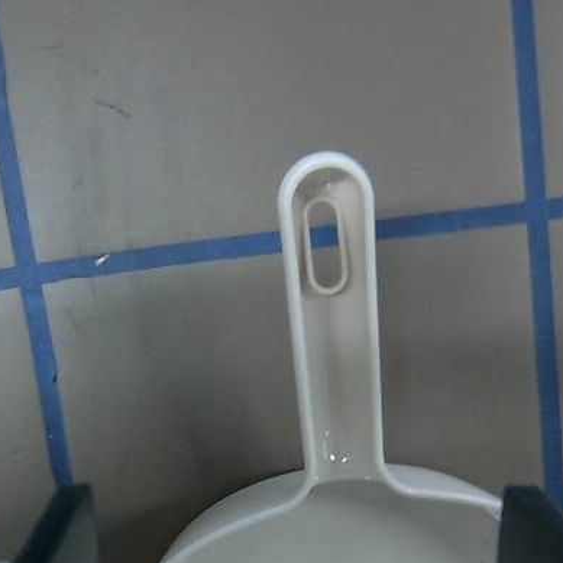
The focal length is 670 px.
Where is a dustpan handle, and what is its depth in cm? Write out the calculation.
Pixel: (332, 317)
Edge pixels: (322, 152), (347, 478)
Span in pixels = sqrt((347 - 322)^2 + (478 - 152)^2) = 327 px
Actual span ≈ 15.3 cm
Depth = focal length * actual span / span in pixels = 670 * 15.3 / 327 = 31.3 cm
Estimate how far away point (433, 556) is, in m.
0.323
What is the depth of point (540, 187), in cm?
30.8
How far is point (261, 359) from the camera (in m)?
0.316
